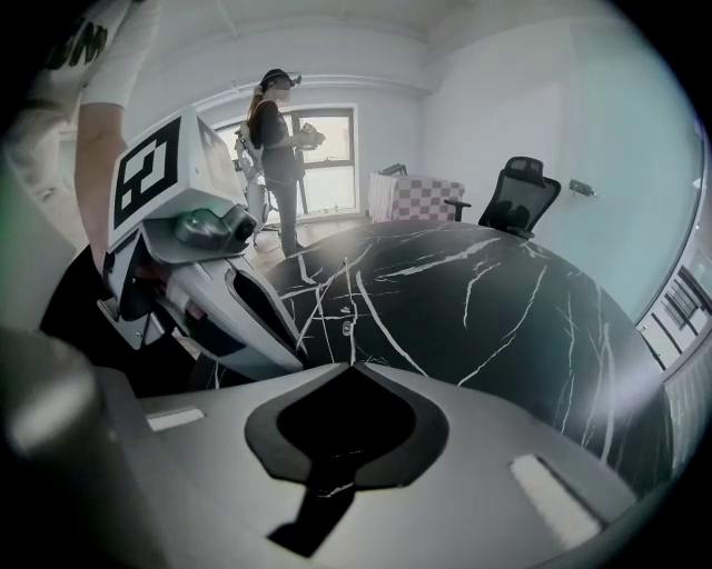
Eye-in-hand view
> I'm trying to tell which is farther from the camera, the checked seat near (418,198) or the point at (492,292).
the checked seat near (418,198)
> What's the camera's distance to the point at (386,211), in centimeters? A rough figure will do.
136 centimeters
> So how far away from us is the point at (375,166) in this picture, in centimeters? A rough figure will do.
246 centimeters
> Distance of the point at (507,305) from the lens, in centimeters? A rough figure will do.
19 centimeters
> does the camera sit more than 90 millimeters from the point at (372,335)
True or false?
true
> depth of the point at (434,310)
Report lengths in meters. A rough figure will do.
0.19 meters
